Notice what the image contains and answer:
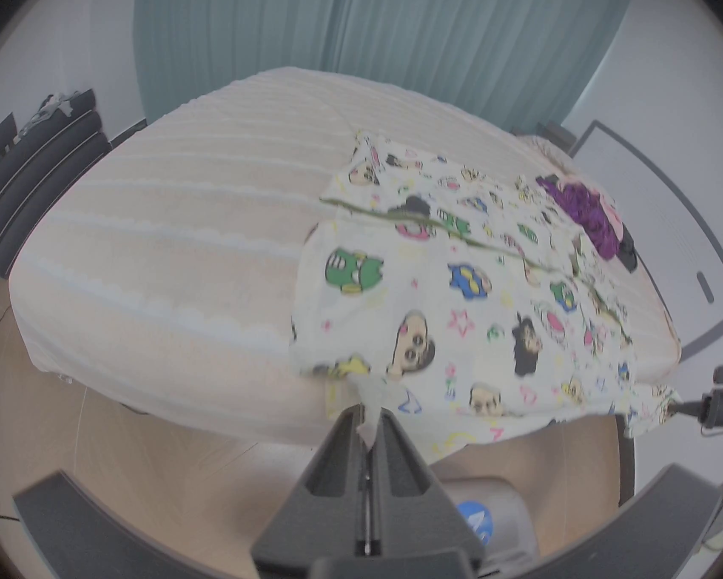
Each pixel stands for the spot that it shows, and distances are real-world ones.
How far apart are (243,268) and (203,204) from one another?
4.27 inches

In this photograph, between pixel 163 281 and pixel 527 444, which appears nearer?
pixel 163 281

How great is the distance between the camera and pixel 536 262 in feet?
0.865

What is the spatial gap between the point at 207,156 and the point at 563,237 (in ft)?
2.127

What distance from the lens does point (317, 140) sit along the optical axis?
12.72 inches

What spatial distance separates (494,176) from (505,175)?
7.2cm

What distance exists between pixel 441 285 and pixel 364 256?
0.073 m

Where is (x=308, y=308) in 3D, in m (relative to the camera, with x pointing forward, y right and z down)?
(0.156, -0.038, 0.014)

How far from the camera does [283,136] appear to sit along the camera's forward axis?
0.315 m

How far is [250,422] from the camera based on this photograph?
0.152m

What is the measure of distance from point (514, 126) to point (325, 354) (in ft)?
6.954

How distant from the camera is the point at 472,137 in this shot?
0.604 m

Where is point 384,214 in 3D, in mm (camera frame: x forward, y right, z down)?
(225, 24, -79)

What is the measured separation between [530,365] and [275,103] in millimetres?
692

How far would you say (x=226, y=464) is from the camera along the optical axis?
0.375 m

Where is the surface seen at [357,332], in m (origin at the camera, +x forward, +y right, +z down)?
(0.151, -0.003, 0.030)

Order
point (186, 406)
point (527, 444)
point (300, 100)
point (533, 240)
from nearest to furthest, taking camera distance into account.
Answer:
point (186, 406) < point (533, 240) < point (300, 100) < point (527, 444)

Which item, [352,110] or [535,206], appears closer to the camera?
[535,206]

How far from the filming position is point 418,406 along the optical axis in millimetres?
127

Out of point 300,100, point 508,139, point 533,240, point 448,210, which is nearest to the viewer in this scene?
point 448,210

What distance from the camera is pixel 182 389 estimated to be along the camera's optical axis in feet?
0.425

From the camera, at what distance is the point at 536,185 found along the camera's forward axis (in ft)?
1.701

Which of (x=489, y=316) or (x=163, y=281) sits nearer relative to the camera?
(x=163, y=281)
